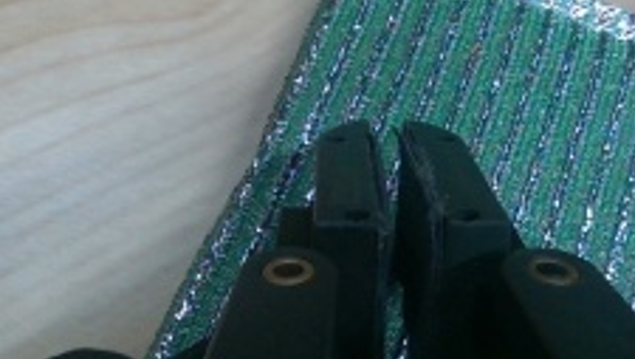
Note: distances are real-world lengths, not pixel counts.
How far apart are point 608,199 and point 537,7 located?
47 mm

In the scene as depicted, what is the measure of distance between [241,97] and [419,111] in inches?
1.60

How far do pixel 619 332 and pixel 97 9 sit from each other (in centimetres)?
12.7

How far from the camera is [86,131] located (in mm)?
132

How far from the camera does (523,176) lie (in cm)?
11.7

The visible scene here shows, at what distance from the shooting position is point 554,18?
13.5 cm

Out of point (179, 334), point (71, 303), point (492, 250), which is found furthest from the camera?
point (71, 303)

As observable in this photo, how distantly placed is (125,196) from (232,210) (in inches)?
1.11

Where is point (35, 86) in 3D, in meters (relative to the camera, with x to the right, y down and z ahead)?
(-0.062, -0.021, 0.135)

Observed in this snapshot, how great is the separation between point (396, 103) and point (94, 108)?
0.066 metres

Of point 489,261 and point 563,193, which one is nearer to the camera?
point 489,261

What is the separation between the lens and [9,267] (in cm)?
12.3

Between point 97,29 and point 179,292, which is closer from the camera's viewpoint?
point 179,292

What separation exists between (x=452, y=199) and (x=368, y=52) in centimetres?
5.2

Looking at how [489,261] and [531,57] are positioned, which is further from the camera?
[531,57]

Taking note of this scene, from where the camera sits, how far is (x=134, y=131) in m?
0.133

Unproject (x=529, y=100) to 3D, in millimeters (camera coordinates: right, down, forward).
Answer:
(44, -16, 125)

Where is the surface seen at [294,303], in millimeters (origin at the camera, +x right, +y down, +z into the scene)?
(-2, 13, 67)

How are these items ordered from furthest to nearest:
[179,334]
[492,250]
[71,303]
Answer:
[71,303] > [179,334] > [492,250]

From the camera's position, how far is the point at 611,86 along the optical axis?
12.8cm

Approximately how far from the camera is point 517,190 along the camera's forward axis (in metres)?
0.116

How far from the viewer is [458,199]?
8.2cm

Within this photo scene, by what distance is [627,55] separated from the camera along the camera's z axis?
0.131 m
